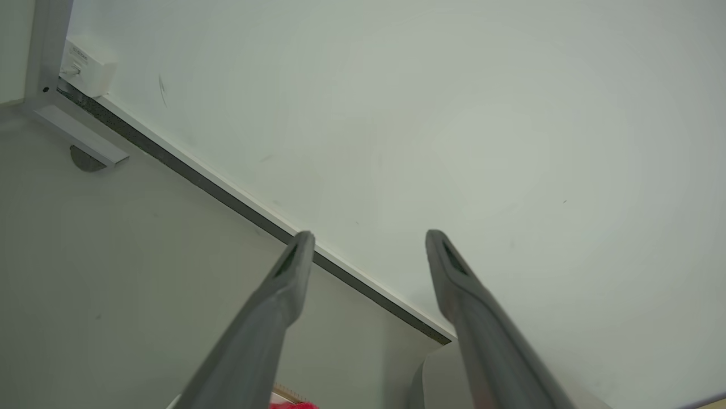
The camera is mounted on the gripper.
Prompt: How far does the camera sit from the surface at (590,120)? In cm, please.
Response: Somewhere near 55.4 cm.

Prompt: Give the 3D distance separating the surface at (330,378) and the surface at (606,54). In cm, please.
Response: Somewhere around 86.6 cm.

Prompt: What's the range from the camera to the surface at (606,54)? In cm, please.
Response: About 48.8 cm from the camera.

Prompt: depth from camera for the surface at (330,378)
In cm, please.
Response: I'd estimate 62.9 cm.

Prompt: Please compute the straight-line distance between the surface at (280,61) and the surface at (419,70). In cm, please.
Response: Just about 27.5 cm.

